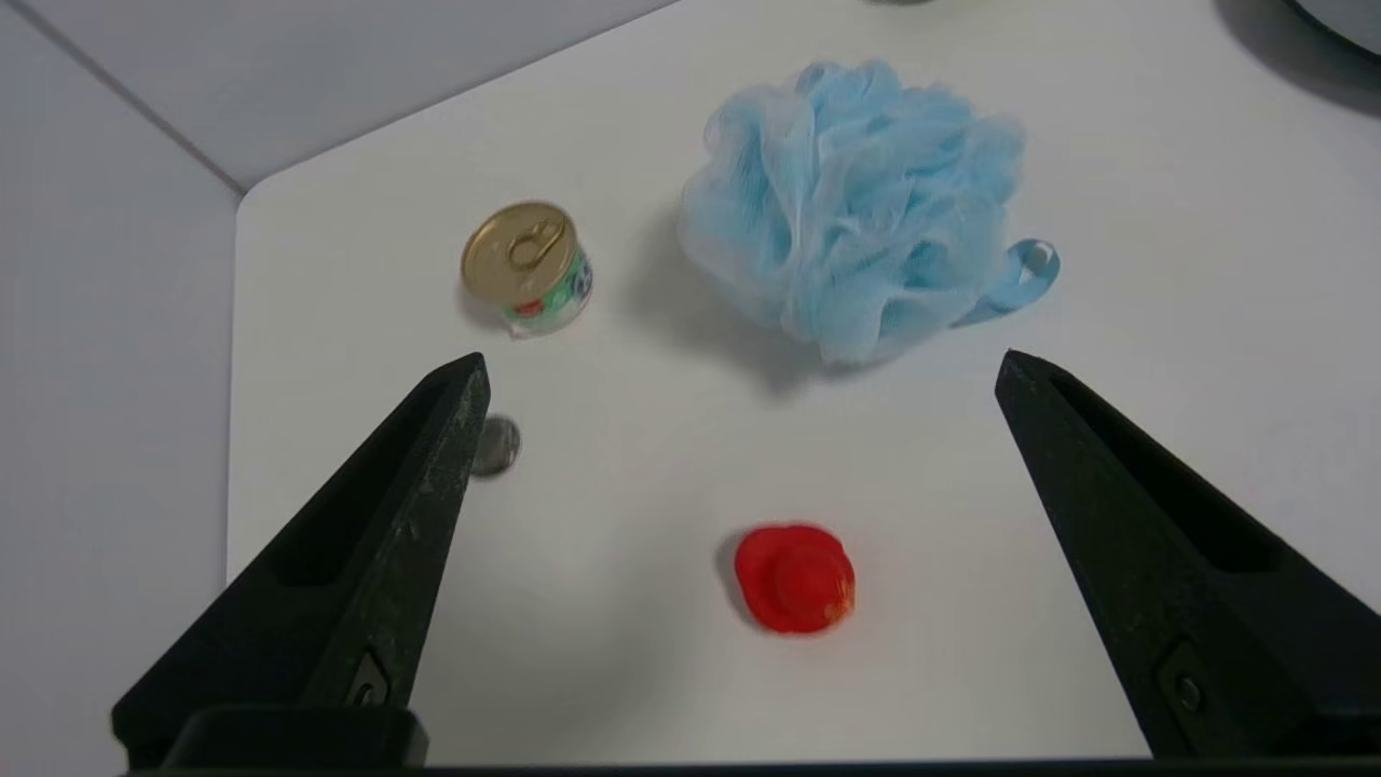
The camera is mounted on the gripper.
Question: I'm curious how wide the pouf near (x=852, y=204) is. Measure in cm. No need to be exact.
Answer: 13 cm

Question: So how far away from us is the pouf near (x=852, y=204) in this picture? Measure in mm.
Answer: 257 mm

